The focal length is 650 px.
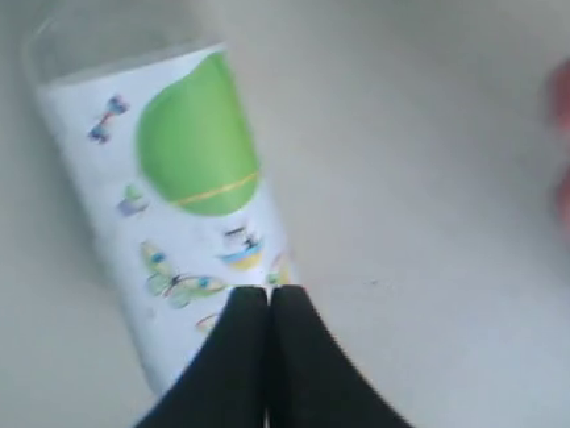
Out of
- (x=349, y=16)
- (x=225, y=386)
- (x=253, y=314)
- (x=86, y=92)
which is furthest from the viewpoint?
(x=349, y=16)

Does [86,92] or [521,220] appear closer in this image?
[86,92]

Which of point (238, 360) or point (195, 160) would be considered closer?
point (238, 360)

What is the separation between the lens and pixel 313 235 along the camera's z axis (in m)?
0.270

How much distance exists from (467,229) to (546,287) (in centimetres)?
4.4

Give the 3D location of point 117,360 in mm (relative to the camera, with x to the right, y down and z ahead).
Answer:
(-72, 62, 285)

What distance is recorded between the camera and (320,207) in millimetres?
266

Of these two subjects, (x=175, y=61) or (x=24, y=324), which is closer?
(x=175, y=61)

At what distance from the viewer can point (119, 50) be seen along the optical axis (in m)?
0.192

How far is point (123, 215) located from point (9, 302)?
108mm

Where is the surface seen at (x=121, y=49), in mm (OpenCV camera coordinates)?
(-49, -50, 191)

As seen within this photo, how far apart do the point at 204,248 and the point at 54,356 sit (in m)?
0.122

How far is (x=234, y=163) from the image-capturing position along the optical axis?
19.5cm

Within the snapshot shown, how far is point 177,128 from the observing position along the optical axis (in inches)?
7.31

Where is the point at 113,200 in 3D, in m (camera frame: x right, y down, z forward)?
(-0.051, -0.004, 0.193)

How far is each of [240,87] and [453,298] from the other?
0.418 ft

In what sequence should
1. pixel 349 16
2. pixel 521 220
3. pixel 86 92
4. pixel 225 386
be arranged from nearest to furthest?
pixel 225 386 → pixel 86 92 → pixel 349 16 → pixel 521 220

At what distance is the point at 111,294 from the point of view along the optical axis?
0.274 m

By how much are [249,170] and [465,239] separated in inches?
4.60

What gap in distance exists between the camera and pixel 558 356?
296 millimetres

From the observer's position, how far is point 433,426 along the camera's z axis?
305 mm

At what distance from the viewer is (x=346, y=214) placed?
0.880 feet

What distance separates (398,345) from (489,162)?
8.8cm
